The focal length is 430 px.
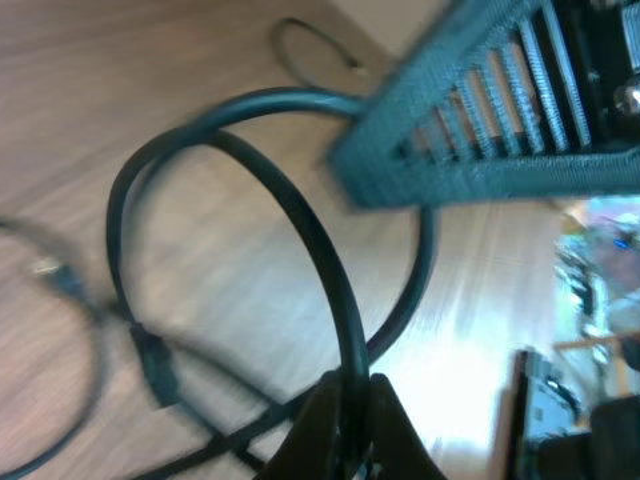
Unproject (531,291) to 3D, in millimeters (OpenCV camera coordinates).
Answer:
(313, 76, 614)

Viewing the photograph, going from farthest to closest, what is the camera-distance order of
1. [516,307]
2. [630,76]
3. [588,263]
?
[588,263], [516,307], [630,76]

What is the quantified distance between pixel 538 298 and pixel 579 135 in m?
0.605

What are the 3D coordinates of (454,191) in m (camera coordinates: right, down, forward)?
(0.029, -0.010, 0.090)

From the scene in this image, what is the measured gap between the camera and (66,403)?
29.8cm

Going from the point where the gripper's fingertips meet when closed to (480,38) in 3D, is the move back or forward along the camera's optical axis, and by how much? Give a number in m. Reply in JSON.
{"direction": "back", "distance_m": 0.017}

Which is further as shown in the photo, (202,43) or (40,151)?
(202,43)

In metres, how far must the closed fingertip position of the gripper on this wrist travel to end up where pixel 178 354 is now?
0.283

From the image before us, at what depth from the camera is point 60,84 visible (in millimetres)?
417

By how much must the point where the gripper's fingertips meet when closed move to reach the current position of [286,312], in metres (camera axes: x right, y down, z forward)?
(-0.038, 0.034, 0.313)

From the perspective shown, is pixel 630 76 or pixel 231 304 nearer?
pixel 630 76

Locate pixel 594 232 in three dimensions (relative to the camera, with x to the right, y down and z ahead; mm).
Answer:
(1511, -40, 2248)

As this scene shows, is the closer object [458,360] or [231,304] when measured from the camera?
[231,304]

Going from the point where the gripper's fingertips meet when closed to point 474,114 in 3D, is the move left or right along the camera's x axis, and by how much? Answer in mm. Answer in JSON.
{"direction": "right", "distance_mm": 23}

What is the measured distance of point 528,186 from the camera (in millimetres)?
87

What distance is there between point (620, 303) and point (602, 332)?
190 mm

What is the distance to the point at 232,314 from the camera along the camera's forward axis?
383mm

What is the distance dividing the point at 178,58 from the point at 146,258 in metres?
0.260

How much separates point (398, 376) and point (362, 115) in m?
0.385

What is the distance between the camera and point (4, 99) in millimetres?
386

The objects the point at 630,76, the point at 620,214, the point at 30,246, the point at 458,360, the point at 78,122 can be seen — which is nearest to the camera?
the point at 630,76

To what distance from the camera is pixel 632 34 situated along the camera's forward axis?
7.4 centimetres

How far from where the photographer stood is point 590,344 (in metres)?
1.917

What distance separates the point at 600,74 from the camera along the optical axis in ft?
0.261

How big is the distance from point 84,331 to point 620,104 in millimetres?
348

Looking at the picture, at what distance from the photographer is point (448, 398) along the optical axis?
0.447 m

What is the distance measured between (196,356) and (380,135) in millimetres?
307
